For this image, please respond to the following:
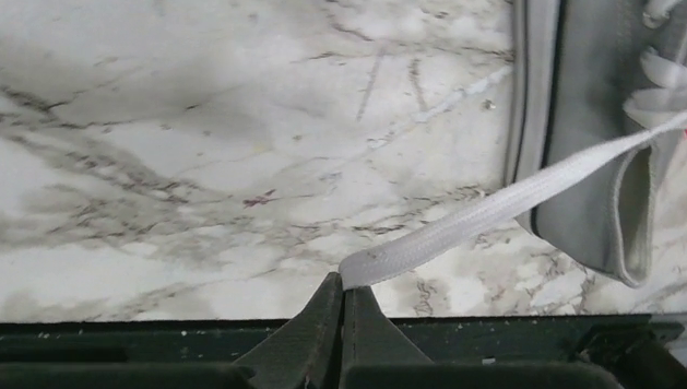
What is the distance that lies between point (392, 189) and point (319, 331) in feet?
0.49

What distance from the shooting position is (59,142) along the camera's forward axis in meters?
0.17

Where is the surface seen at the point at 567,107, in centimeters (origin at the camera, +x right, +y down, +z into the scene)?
(9.8, -3.8, 20.3)

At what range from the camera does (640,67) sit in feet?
0.58

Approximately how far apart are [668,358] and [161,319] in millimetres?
494

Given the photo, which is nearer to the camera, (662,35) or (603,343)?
(662,35)

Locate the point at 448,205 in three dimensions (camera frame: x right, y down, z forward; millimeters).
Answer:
(58, 7, 259)

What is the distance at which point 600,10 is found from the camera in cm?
17.5

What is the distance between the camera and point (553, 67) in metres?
0.20

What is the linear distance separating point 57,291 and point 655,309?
21.27 inches

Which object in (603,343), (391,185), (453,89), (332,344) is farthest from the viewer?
(603,343)

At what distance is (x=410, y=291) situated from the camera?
0.29m

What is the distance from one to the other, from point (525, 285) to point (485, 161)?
0.14m

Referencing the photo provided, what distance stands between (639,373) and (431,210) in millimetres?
368

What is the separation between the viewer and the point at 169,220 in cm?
20.0

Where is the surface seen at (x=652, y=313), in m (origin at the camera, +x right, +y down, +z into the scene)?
(0.334, 0.128, 0.483)

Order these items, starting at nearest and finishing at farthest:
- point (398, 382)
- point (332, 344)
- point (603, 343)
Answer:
point (398, 382), point (332, 344), point (603, 343)

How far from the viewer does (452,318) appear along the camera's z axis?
336mm

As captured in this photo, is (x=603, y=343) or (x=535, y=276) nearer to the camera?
(x=535, y=276)

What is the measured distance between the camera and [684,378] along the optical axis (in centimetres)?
44.2

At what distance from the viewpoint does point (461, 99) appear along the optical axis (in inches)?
8.66

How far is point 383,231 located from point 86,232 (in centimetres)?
13.7

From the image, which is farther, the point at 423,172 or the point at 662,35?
the point at 423,172
